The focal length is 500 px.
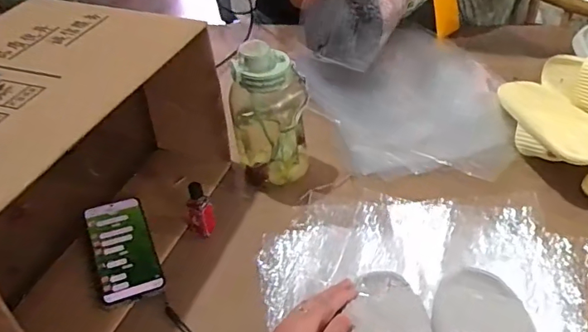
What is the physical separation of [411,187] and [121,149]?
444mm

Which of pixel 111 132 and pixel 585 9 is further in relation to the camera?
pixel 585 9

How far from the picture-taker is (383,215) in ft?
2.188

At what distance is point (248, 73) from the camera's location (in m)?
0.666

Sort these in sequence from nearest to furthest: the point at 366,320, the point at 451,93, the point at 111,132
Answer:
the point at 366,320 → the point at 111,132 → the point at 451,93

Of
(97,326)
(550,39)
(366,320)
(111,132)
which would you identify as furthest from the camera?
(550,39)

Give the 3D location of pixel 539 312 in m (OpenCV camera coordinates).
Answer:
(0.282, 0.168, 0.555)

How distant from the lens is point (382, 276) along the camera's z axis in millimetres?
609

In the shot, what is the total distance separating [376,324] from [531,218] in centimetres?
27.0

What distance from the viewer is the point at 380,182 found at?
74.5 centimetres

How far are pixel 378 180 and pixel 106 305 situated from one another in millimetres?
403

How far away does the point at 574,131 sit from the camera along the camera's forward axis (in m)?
0.708

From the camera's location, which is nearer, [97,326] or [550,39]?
[97,326]

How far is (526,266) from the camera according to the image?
59.4cm

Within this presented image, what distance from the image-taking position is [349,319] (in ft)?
1.736

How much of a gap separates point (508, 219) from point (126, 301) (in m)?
0.492

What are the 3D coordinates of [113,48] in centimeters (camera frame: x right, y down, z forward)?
(-25.0, -16.3, 71.7)

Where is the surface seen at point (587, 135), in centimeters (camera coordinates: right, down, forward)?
(42.4, -4.4, 69.8)

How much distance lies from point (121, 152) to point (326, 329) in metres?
0.446

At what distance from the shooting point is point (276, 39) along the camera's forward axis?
3.750ft

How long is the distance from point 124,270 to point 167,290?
58 mm

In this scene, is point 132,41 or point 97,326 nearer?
point 97,326

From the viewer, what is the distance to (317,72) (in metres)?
1.001
